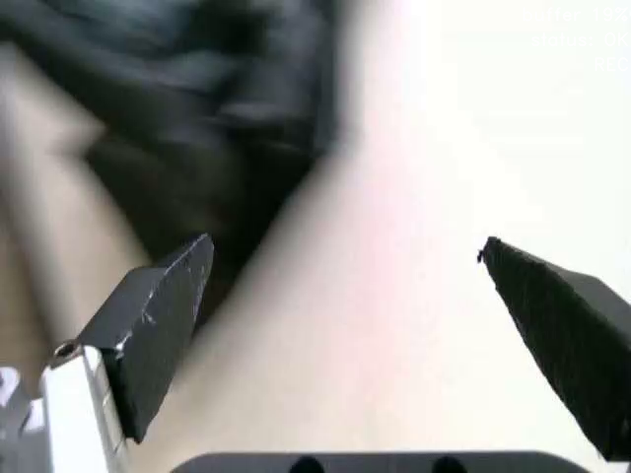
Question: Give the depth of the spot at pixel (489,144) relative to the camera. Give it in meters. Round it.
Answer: 0.28 metres

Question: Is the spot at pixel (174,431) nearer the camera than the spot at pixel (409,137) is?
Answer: no

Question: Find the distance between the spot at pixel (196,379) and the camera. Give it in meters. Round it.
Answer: 0.36 metres

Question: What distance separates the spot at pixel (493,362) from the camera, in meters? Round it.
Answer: 0.26 metres

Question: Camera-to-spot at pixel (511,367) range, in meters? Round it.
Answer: 0.25 metres

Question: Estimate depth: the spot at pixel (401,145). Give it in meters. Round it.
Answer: 0.31 metres

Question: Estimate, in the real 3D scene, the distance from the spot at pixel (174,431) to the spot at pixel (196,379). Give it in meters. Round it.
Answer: 0.06 metres

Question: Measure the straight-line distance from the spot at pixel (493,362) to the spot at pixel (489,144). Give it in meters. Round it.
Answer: 0.14 metres

